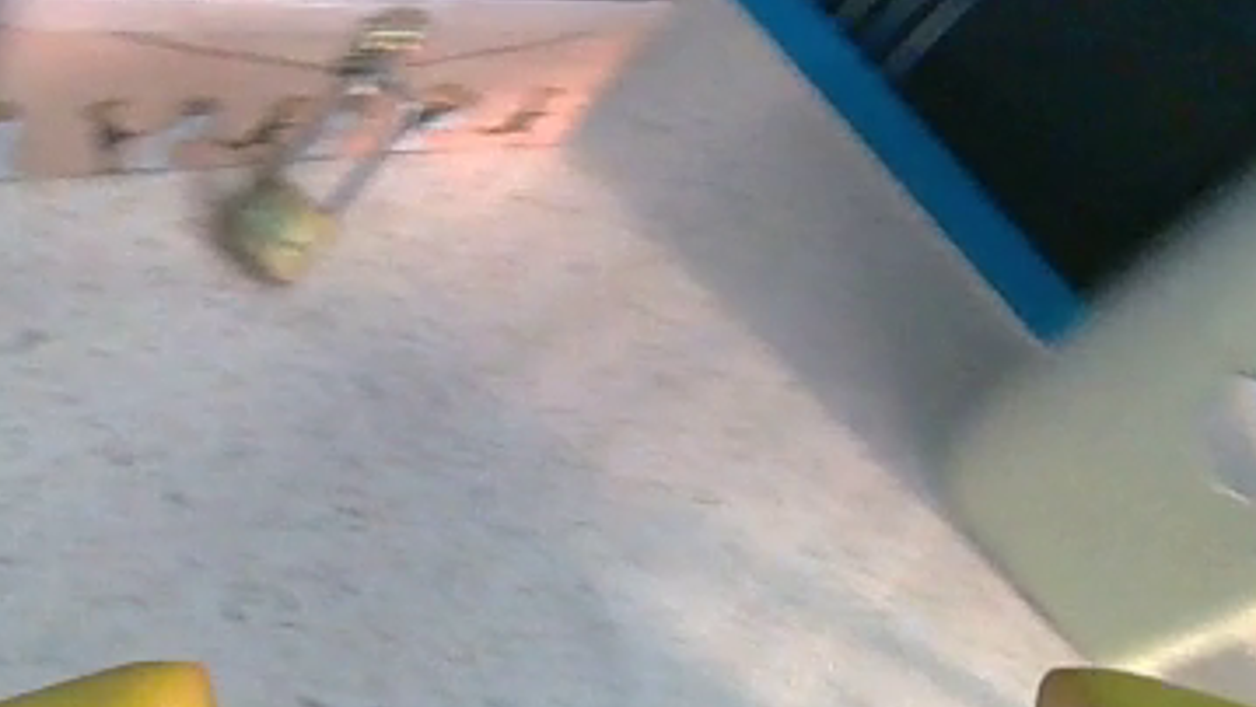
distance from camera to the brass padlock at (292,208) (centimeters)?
~42.8 centimeters.
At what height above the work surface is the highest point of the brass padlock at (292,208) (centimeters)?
~6.3 centimeters.
